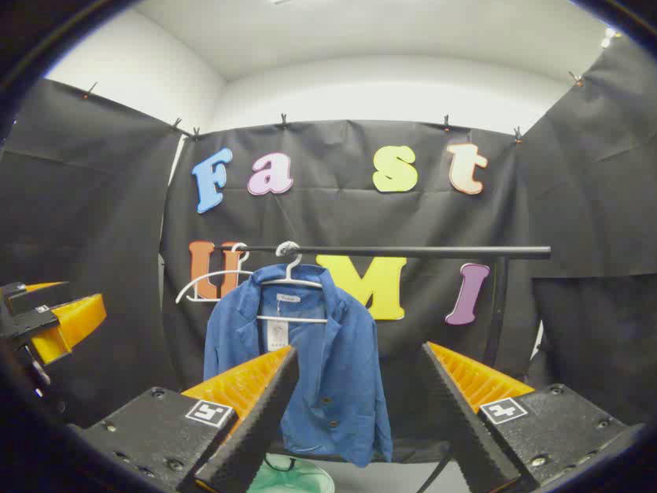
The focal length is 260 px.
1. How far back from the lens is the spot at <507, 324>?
89.7 centimetres
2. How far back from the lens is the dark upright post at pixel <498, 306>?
25.1 centimetres
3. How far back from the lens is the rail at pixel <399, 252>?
36.8 centimetres
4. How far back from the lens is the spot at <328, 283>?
53.7 centimetres
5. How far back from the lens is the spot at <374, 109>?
131.6 centimetres
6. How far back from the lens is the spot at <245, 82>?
162.4 centimetres
